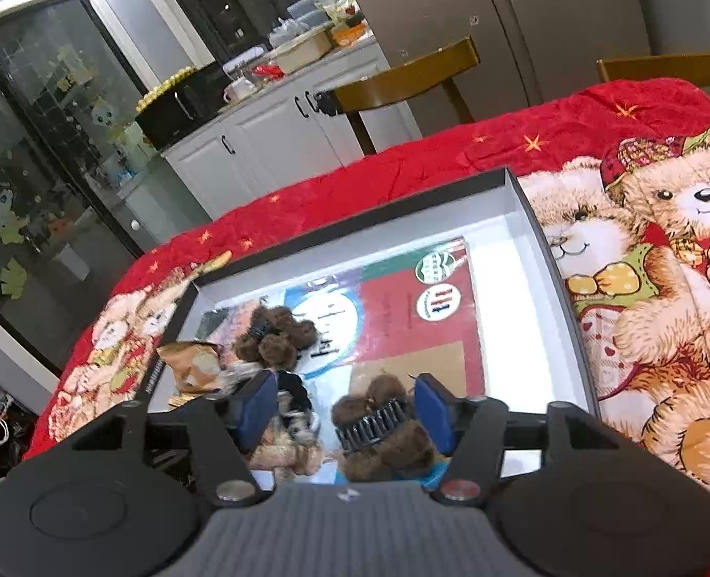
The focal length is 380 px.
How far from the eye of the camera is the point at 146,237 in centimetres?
187.7

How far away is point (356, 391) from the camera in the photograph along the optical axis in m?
0.23

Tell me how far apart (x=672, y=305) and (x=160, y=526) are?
0.24 m

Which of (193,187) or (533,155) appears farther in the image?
(193,187)

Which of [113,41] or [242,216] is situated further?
[113,41]

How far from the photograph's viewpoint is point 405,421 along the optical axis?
166 mm

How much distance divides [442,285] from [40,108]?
2078 mm

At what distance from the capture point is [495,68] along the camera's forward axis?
1016 mm

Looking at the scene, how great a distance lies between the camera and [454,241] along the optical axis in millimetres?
275

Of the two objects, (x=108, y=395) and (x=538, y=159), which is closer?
(x=538, y=159)

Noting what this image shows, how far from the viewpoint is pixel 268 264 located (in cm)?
34.3

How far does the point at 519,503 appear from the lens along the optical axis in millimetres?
50

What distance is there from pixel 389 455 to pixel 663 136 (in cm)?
34.6

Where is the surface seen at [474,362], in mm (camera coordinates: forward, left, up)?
(202, -65, -40)

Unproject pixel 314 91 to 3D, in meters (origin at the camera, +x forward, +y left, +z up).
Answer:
(1.522, 0.174, 0.855)

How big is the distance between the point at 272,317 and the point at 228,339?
86mm

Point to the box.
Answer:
(530, 206)

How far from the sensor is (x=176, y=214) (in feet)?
6.93
